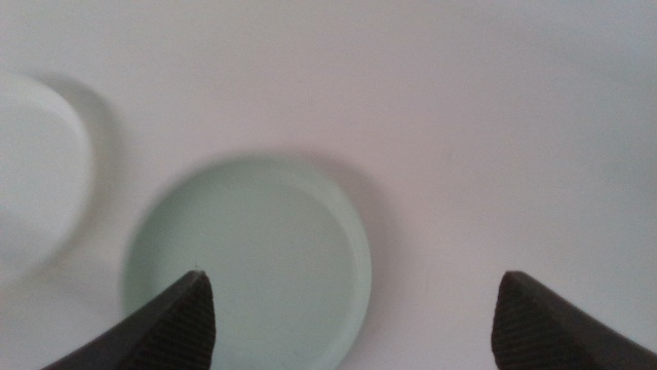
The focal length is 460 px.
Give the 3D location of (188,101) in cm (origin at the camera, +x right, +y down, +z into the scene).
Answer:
(-12.7, -7.5, 42.1)

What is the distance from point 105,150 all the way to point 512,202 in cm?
34.6

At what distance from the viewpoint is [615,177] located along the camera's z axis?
372mm

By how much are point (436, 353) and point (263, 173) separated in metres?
0.193

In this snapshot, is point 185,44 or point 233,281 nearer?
point 233,281

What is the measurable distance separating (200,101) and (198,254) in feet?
0.463

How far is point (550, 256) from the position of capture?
1.160 ft

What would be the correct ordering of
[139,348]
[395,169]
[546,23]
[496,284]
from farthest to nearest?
[546,23], [395,169], [496,284], [139,348]

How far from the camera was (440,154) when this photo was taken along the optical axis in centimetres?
38.7

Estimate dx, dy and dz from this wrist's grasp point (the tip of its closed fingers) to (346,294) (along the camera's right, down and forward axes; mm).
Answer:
(6, 50, 227)

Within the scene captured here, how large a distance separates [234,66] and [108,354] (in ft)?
1.256

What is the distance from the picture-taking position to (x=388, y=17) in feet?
1.439

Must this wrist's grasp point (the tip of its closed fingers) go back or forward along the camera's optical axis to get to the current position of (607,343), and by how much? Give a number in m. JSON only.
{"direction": "back", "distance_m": 0.037}

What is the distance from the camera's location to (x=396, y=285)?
35.0 cm

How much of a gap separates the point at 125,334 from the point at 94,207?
1.126 feet

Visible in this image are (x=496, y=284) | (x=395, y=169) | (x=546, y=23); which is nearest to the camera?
(x=496, y=284)

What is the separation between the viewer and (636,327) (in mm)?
332

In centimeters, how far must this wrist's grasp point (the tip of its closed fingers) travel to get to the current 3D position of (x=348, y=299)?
23.2

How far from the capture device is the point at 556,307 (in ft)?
0.313

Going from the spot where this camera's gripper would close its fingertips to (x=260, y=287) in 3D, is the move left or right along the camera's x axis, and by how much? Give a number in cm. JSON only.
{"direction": "left", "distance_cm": 5.9}

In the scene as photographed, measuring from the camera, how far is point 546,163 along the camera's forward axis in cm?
38.0

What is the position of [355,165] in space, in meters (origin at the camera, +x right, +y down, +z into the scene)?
(0.022, -0.015, 0.388)

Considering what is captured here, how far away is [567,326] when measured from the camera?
0.088m

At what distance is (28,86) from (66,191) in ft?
0.383

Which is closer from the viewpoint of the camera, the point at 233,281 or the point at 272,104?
the point at 233,281

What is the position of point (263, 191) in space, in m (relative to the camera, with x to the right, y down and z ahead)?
(-0.054, 0.006, 0.383)
